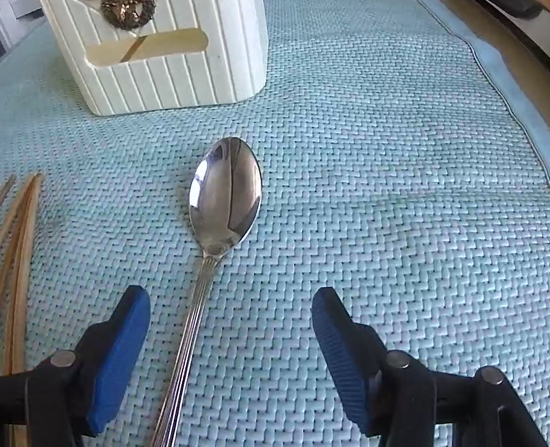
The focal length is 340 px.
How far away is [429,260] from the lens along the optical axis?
6.42 inches

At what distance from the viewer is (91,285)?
16.5cm

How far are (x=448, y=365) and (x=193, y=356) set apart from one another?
4.58 inches

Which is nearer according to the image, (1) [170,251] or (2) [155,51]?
(1) [170,251]

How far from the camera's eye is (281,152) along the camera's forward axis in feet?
0.695

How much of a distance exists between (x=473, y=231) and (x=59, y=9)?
301 mm

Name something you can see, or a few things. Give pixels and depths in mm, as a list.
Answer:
- cream utensil holder (173, 39): 199 mm
- chopsticks (13, 239): 182 mm
- steel spoon (227, 194): 174 mm

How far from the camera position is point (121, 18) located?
178mm

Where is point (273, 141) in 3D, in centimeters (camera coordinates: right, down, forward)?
(0.0, -5.2, 21.6)

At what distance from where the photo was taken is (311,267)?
0.547 ft

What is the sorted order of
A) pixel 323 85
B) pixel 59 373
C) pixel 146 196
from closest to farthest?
1. pixel 59 373
2. pixel 146 196
3. pixel 323 85

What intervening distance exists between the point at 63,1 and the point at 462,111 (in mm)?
308

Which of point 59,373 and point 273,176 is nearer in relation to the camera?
point 59,373

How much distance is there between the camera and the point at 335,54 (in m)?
0.283

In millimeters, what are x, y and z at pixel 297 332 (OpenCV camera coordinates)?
(11, 49, 148)

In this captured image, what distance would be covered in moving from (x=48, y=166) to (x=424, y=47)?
0.360 m

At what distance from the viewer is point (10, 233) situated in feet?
0.617

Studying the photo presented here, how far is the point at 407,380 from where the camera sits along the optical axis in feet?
0.236
